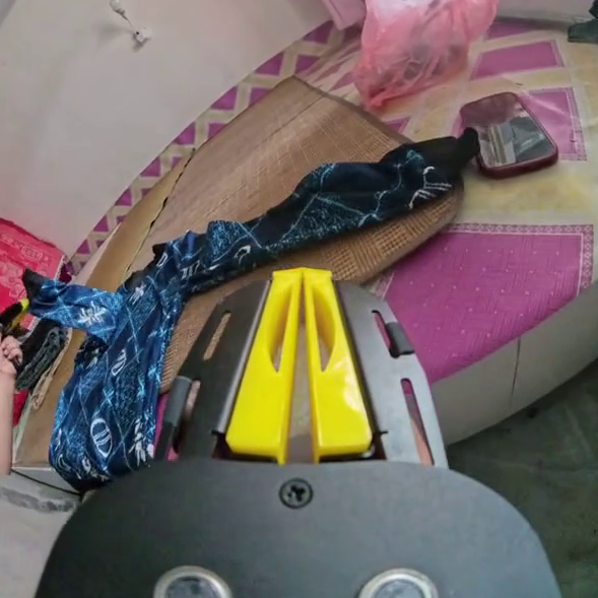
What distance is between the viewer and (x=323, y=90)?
1.08 meters

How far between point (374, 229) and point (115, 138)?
2976 mm

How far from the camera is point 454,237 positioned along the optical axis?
360 mm

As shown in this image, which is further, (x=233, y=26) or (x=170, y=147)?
(x=170, y=147)

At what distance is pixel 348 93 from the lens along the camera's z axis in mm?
867

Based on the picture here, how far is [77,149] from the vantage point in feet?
7.18

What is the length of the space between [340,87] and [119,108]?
229.7 centimetres

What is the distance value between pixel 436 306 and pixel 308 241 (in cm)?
24.6

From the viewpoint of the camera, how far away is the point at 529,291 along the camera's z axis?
0.862ft

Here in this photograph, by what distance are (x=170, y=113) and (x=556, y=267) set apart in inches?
114.51

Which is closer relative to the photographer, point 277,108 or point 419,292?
point 419,292

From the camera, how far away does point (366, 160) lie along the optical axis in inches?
21.20

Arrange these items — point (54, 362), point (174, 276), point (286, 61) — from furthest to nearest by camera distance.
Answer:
point (286, 61)
point (54, 362)
point (174, 276)

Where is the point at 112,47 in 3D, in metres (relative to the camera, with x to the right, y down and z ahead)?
(-1.661, -2.123, 1.568)

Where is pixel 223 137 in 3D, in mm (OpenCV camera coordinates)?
(-550, -1146, 1828)

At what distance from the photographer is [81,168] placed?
2.34m

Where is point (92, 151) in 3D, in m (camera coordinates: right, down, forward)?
(-2.114, -1.436, 2.244)

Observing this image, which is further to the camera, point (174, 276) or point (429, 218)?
point (174, 276)

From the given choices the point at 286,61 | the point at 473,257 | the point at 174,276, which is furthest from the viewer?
the point at 286,61

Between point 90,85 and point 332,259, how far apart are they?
302.0cm

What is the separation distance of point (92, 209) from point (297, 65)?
266.3cm

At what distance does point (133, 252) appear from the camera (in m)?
1.36

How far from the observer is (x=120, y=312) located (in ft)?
2.84
